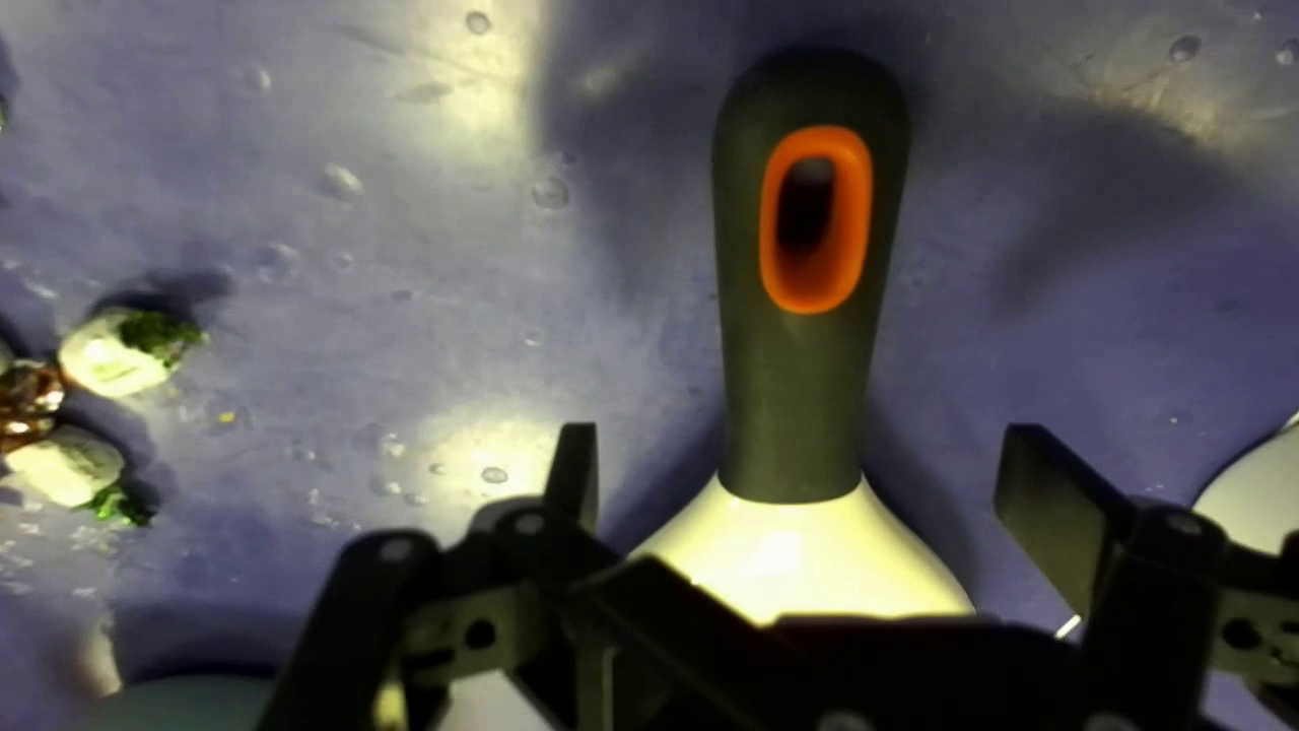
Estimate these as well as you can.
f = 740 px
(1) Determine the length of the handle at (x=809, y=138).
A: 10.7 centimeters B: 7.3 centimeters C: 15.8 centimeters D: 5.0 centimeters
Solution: A
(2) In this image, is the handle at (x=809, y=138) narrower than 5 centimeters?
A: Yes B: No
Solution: A
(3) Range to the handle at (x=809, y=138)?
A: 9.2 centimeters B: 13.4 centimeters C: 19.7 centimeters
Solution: B
